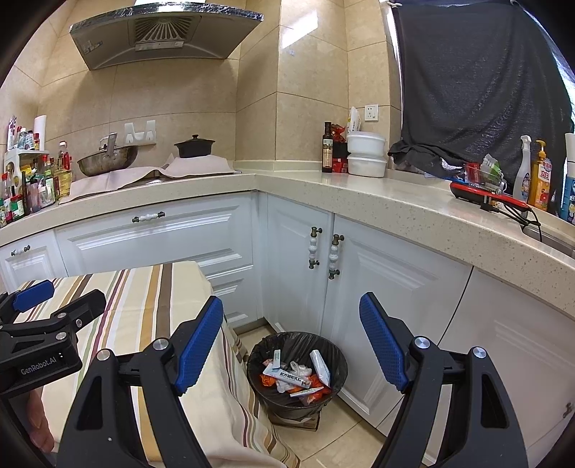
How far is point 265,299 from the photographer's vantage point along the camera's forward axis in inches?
39.15

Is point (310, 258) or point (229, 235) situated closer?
point (310, 258)

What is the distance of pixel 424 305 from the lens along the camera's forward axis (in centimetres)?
35.5

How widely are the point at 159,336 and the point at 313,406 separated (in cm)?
37.2

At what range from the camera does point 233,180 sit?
735mm

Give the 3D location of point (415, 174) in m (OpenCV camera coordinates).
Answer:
(0.525, -0.283, 0.792)

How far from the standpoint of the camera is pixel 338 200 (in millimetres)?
462

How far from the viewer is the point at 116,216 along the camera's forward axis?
1.793 feet

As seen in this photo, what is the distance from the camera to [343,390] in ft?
1.99

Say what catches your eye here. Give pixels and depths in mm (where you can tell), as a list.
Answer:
- wok (107, 162): 595 mm
- speckled L-shaped counter (395, 204): 347 mm
- black-lined trash bin (336, 370): 534 mm
- black pot (193, 145): 837 mm
- red appliance (481, 192)

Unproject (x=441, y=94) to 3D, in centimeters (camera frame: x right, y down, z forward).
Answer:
(68.1, -66.6, 64.8)

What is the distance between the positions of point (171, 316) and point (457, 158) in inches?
41.29

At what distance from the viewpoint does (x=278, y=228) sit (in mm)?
759

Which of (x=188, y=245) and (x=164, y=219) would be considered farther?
(x=188, y=245)

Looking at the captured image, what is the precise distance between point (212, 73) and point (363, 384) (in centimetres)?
164.7

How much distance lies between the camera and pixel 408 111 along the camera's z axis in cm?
83.3

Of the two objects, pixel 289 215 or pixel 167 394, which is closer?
pixel 167 394

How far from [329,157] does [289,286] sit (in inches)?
22.71
